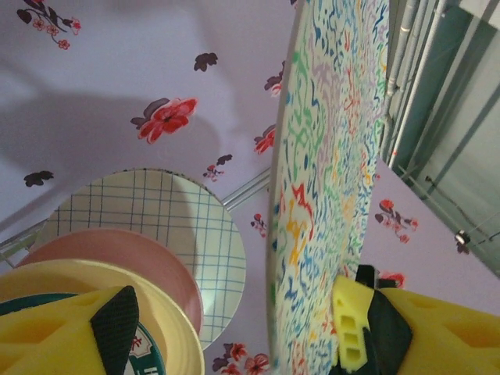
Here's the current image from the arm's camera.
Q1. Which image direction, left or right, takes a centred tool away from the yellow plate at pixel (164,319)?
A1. right

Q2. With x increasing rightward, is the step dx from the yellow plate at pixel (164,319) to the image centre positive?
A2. yes

